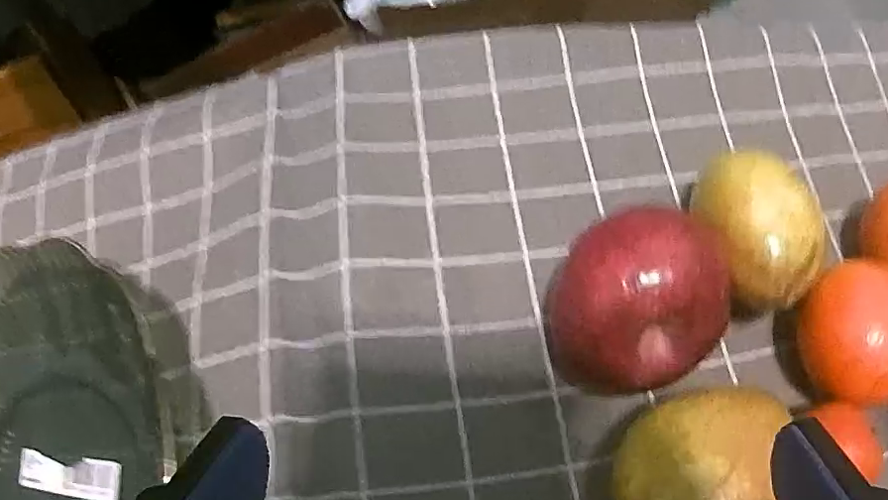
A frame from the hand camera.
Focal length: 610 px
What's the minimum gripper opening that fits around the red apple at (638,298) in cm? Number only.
6.9
